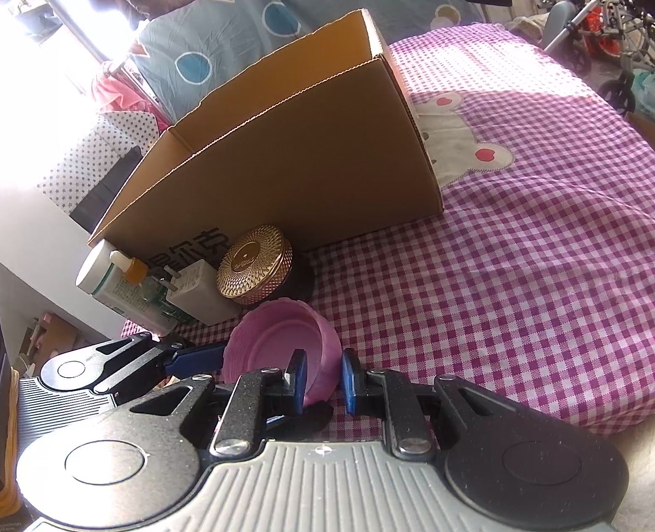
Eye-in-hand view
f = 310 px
Is it the point at (401,164) or the point at (381,242) that's closer to the camera?
A: the point at (381,242)
B: the point at (401,164)

B: the point at (401,164)

What's the range from the camera to the point at (403,402)?
A: 2.9 inches
B: 1.6 inches
C: 5.4 inches
D: 0.8 inches

A: 2.9 inches

Which has more distance from the camera: the point at (418,308) or the point at (183,399)?
A: the point at (418,308)
B: the point at (183,399)

A: the point at (418,308)

Estimate depth: the point at (247,124).
A: 3.5 inches
B: 5.7 inches

B: 5.7 inches

Check: the point at (282,274) nearer than 4.4 inches to camera?
A: No
B: Yes

A: No

Estimate the true distance between the point at (401,164) and the point at (381,242).
A: 1.1 inches
B: 2.2 inches

B: 2.2 inches

